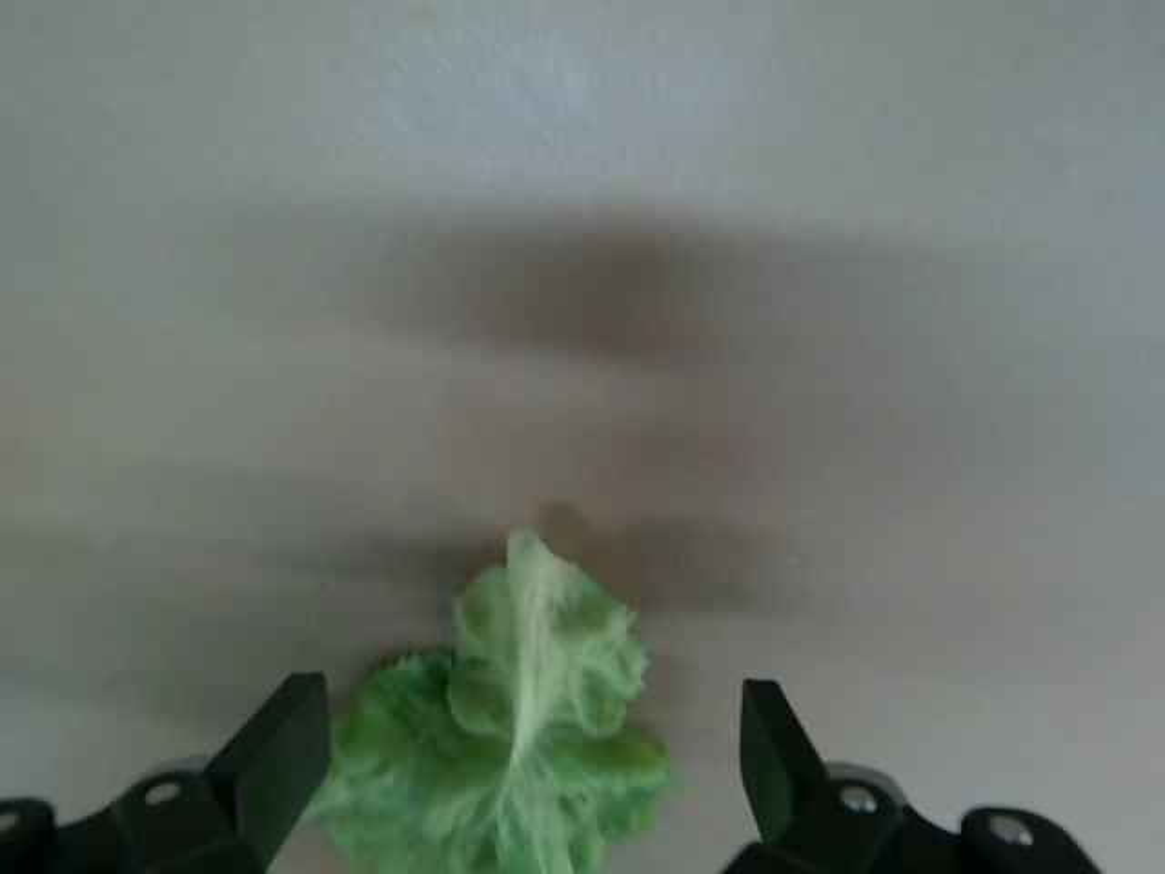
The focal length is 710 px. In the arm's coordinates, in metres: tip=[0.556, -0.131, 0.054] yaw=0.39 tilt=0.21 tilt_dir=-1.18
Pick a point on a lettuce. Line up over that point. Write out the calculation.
Lettuce: at (521, 763)
Going straight down, the gripper lands at: (546, 621)
Gap right in the picture ≈ -0.009 m
Gap up in the picture ≈ -0.057 m
Picture right, in the arm's axes = (cos(yaw), sin(yaw)) = (cos(0.39), sin(0.39)) = (0.925, 0.380)
Picture up, in the arm's axes = (-sin(yaw), cos(yaw)) = (-0.380, 0.925)
Move = gap right × picture right + gap up × picture up = -0.009 × (0.925, 0.380) + (-0.057) × (-0.380, 0.925) = (0.013, -0.056) m
Target = tip + move = (0.556, -0.131) + (0.013, -0.056) = (0.569, -0.187) m
Length of the move = √(0.013² + (-0.056)²) = 0.057 m
Lined up already (within 0.02 m)? 0.057 ≥ 0.02, so no
